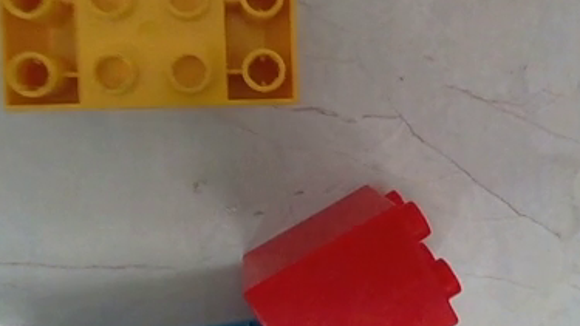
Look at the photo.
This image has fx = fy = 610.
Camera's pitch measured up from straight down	8 deg
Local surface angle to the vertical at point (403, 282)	89 deg
